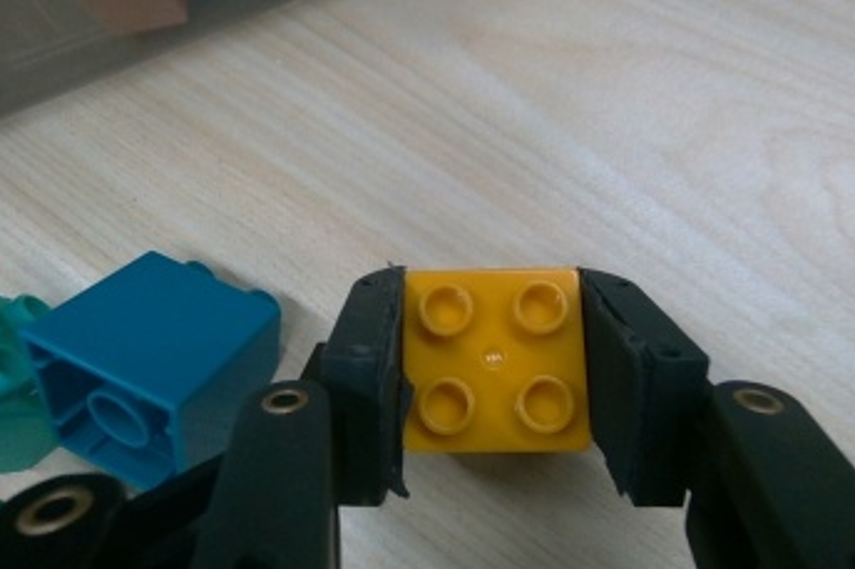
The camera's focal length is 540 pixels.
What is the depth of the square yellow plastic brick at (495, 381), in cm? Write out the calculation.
Real size ≈ 2.8 cm
Endpoints: (494, 273), (497, 451)
Apparent size = √((497 − 494)² + (451 − 273)²) = 178 px
Distance = focal length × real size / apparent size = 540 × 2.8 / 178 = 8.5 cm
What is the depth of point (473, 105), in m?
0.13
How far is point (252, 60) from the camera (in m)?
0.13
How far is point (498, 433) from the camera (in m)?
0.08
